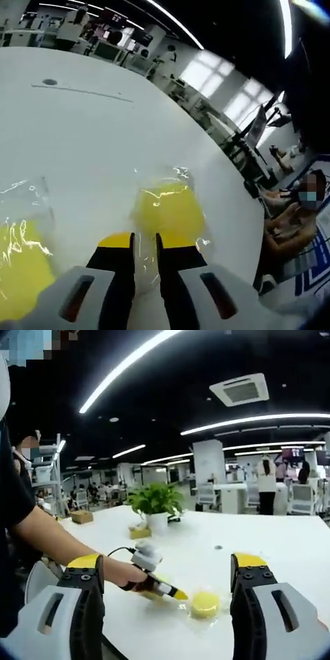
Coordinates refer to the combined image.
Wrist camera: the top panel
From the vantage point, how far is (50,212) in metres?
0.10

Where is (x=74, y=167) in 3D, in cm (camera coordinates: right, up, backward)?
(-10.4, -0.4, -14.5)

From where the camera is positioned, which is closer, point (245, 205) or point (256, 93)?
point (245, 205)

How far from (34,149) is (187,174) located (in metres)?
0.27

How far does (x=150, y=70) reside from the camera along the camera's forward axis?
299.5cm

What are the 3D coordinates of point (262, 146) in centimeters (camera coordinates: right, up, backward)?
(287.3, 52.0, -354.9)

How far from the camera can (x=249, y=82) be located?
3592 mm

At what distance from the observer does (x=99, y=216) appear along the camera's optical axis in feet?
0.42

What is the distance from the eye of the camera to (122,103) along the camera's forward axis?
0.35 m

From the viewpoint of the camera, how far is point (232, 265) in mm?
194

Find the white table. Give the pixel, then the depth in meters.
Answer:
[60, 137], 0.157 meters

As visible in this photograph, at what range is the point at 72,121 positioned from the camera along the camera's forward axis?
19.1cm

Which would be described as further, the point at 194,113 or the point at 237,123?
the point at 194,113

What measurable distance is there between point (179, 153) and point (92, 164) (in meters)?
0.22

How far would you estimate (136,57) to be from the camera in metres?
2.25

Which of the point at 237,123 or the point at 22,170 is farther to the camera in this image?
the point at 237,123

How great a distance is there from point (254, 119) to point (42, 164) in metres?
0.85

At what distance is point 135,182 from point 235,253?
235 millimetres
